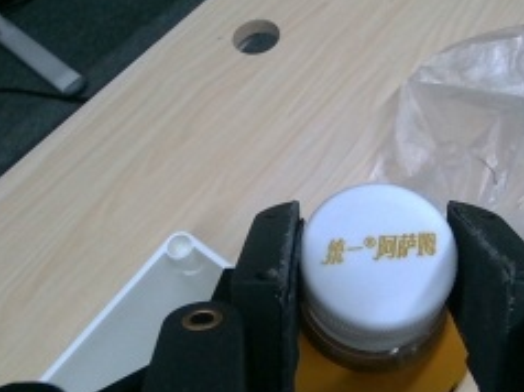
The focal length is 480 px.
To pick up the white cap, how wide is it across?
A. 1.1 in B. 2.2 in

A

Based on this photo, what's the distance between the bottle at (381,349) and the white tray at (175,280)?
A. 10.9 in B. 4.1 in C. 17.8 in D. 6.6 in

A

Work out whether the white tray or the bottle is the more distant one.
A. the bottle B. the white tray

B

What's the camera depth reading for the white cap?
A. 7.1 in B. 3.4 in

B

